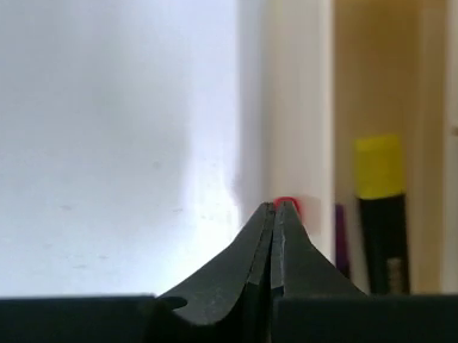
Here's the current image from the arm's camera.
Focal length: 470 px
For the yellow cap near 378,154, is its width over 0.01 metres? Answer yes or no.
Yes.
